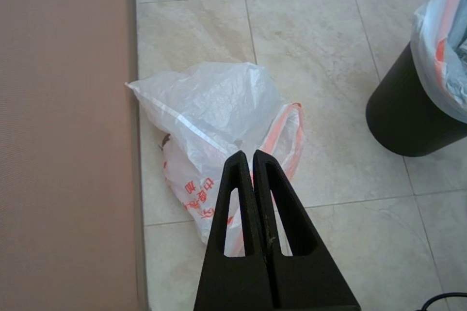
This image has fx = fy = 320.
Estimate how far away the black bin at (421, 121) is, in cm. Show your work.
Actual span ≈ 18.5 cm
Edges: (381, 80), (445, 145)
Span in pixels = √((445 - 381)² + (145 - 80)²) = 91 px
Distance = focal length × actual span / span in pixels = 320 × 18.5 / 91 = 65.1 cm
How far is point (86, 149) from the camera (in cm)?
45.8
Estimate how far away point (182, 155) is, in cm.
55.7
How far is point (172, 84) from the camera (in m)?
0.601
